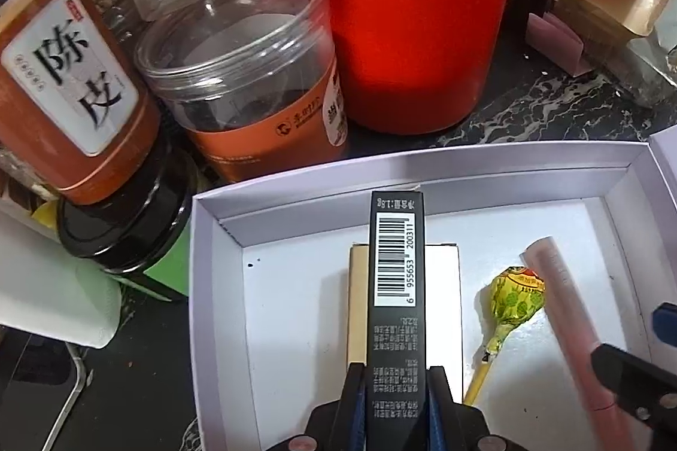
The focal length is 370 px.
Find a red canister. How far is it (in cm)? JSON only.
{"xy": [399, 24], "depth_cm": 12.9}
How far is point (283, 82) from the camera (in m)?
0.120
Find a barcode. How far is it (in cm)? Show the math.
Position in the image: (392, 227)
Edge pixels: (394, 213), (394, 306)
Size in the image = 306 - 213 = 93 px
Actual size ≈ 2.9 cm
Distance = focal length · actual size / size in the image = 370 · 2.9 / 93 = 11.5 cm
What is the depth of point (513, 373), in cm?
16.8
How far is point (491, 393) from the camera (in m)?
0.165
